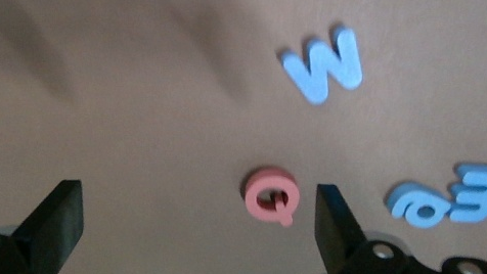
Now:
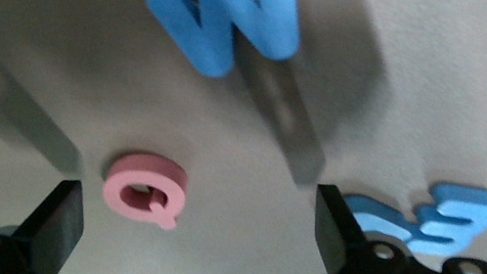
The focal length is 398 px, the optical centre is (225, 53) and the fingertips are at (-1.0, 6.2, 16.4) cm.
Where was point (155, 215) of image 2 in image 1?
[279, 214]
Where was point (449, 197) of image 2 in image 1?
[469, 172]
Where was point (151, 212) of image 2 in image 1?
[276, 211]
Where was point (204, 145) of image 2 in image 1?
[309, 152]
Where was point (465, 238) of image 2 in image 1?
[486, 203]
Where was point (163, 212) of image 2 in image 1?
[284, 210]
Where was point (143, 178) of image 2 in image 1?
[274, 181]
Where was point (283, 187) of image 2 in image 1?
[360, 180]
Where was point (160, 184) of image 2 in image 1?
[284, 184]
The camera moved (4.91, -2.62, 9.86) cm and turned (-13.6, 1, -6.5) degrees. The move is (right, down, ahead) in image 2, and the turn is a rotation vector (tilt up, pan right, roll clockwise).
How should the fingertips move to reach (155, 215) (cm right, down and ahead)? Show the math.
In image 1: (279, 214)
Lens distortion: small
With the camera's turn undone = (279, 214) rotated by (13.6, -1, 6.5) degrees = (257, 116)
Shift in x = 257 - 155 = 102 px
Pixels from centre = 257 - 225 = 32 px
Depth = (focal length * move right - pixels from centre * move ahead) / shift = (398 * 4.91 - 32 * 9.86) / 102 = (1954.18 - 315.52) / 102 = 1638.66 / 102 = 16.1 cm
Right of the camera = (x - centre x) * depth / focal length = (155 - 225) * 16.1 / 398 = -2.8 cm
Down from the camera = (y - centre y) * depth / focal length = (215 - 53) * 16.1 / 398 = 6.6 cm
From the fingertips = (right, down, depth) - fingertips = (-2.8, 6.6, 16.1) - (-1.0, 6.2, 16.4) = (-1.8, 0.4, -0.3) cm
Between the fingers? yes
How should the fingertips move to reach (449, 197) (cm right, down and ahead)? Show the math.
In image 1: (469, 172)
Lens distortion: small
With the camera's turn undone = (469, 172) rotated by (13.6, -1, 6.5) degrees = (439, 98)
Shift in y = 98 - 197 = -99 px
Pixels from centre = 98 - 53 = 45 px
Depth = (focal length * move down - pixels from centre * move ahead) / shift = (398 * (-2.62) - 45 * 9.86) / (-99) = (-1042.76 - 443.7) / (-99) = -1486.46 / (-99) = 15.0 cm
Right of the camera ~ 8.6 cm
Down from the camera ~ 5.5 cm
From the fingertips = (right, down, depth) - fingertips = (8.6, 5.5, 15.0) - (-1.0, 6.2, 16.4) = (9.6, -0.7, -1.4) cm
Between the fingers? no
